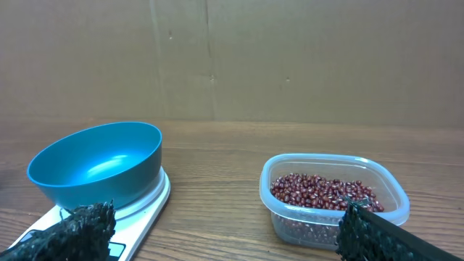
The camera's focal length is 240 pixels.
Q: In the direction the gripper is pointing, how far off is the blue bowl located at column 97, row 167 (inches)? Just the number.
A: 9.8
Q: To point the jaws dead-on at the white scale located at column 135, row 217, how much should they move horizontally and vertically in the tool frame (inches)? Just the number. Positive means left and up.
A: [5.0, -6.5]
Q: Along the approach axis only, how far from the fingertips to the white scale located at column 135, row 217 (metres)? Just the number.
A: 0.164
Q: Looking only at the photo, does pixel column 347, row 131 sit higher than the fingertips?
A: yes
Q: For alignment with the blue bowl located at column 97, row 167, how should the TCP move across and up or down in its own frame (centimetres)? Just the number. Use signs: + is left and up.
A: [21.9, -14.5]
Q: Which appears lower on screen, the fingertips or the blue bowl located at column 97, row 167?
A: the fingertips
